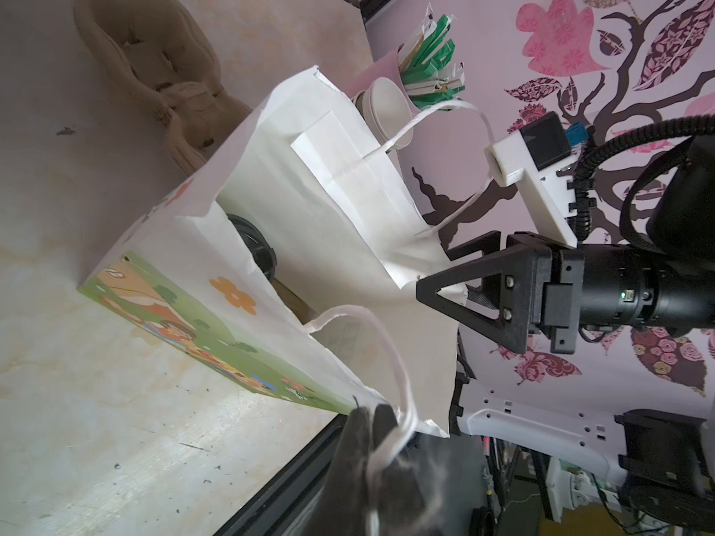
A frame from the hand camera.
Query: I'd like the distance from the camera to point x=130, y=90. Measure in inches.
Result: 11
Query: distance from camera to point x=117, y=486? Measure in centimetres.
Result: 29
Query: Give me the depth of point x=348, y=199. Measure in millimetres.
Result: 229
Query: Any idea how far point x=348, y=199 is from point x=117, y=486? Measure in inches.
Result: 13
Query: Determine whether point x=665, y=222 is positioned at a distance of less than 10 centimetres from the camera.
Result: no
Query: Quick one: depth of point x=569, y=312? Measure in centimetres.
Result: 18
